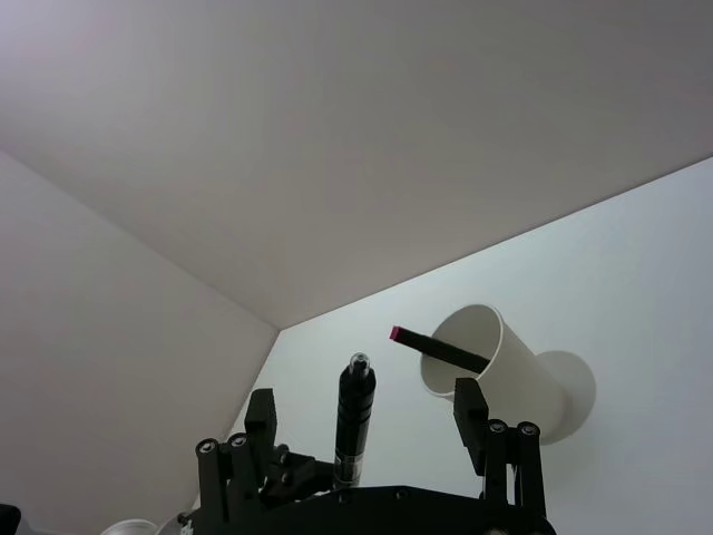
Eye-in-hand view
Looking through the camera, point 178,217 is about 82.3 cm away.
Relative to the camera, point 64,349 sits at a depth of 81.0 cm.
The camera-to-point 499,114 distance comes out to 46.3 cm.
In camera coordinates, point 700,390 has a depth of 32.2 cm.
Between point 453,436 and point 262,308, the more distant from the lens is point 262,308.
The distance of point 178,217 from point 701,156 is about 77.9 cm.
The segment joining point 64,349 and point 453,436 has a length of 73.0 cm.
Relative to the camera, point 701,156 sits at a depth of 43.0 cm.
